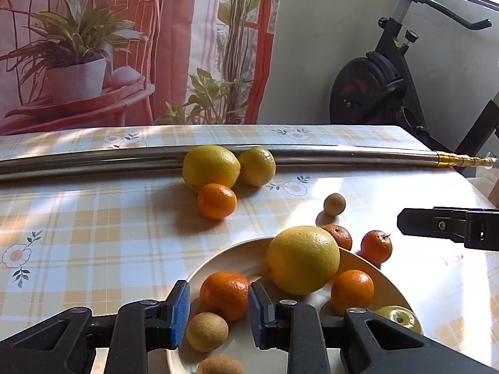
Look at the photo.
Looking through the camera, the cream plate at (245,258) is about 0.265 m away.
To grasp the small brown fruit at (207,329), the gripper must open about 0.028 m.
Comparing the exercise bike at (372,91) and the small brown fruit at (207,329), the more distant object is the exercise bike.
